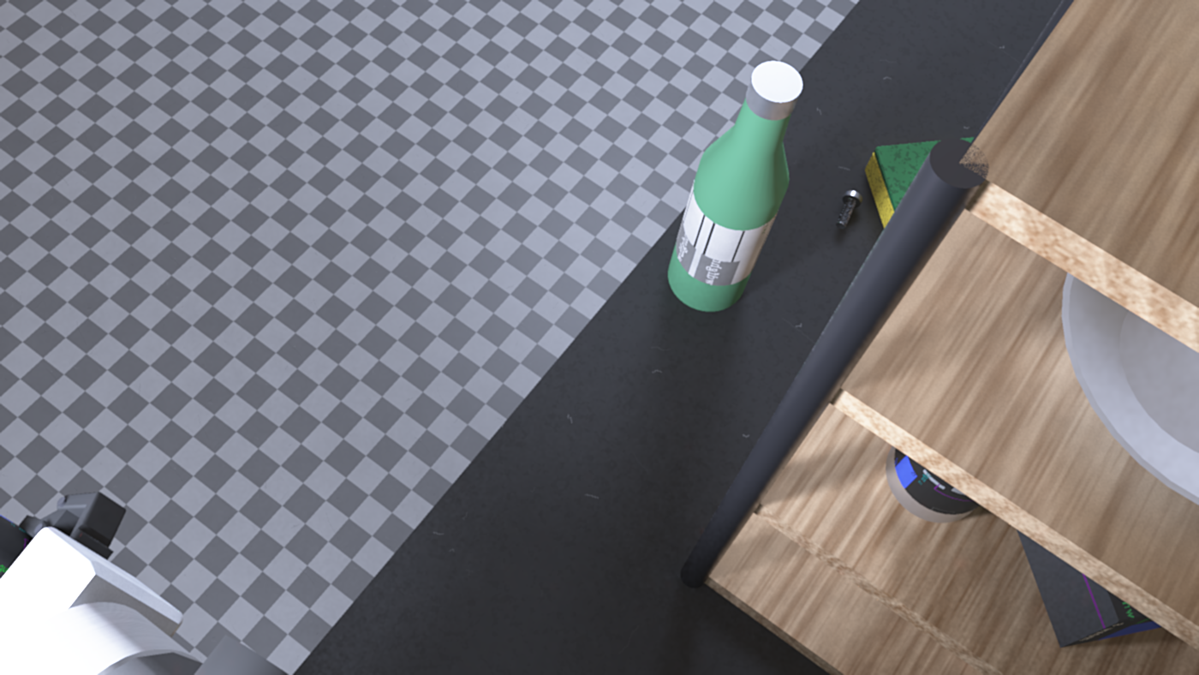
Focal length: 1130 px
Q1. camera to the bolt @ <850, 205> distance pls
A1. It's 89.6 cm away.

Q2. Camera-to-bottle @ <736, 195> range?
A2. 72.3 cm from the camera.

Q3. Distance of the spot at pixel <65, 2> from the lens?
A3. 184.7 cm, roughly.

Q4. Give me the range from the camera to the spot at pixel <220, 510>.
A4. 149.9 cm.

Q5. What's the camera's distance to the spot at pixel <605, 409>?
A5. About 81.0 cm from the camera.

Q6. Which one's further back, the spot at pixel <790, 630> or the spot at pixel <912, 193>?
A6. The spot at pixel <790, 630> is more distant.

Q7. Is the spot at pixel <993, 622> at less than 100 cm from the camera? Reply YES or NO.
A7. YES

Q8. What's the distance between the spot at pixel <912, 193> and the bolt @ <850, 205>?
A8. Best guess: 55.7 cm.

